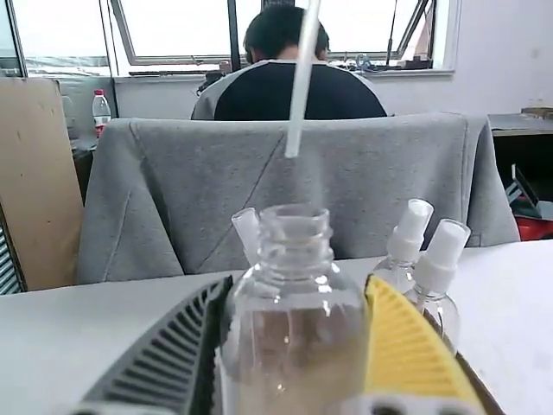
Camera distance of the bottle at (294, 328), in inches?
3.8 in
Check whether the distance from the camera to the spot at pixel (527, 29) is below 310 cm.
yes
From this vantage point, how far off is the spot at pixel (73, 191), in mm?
1036 mm
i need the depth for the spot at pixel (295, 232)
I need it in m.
0.100 m
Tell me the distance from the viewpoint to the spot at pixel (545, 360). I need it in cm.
33.0 cm
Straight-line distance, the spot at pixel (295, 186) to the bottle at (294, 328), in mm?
357 mm
